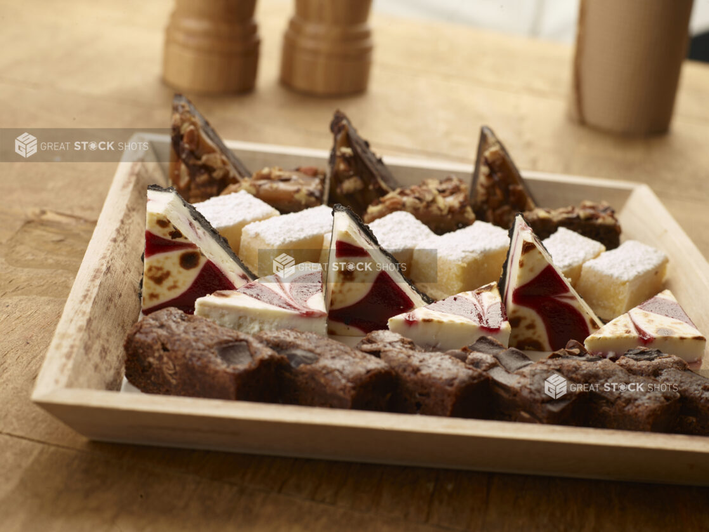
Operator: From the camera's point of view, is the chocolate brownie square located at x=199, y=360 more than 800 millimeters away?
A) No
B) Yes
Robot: A) No
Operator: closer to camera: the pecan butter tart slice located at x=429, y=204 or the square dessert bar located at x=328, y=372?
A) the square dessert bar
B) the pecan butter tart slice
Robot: A) the square dessert bar
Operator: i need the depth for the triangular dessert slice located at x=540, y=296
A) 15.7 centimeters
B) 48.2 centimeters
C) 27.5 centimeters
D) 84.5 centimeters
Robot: B) 48.2 centimeters
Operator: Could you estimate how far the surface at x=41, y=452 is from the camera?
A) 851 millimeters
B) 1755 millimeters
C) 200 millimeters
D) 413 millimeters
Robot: D) 413 millimeters
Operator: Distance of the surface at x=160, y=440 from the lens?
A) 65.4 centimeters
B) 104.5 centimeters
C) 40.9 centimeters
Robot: C) 40.9 centimeters
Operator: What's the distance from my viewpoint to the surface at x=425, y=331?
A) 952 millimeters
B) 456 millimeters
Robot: B) 456 millimeters
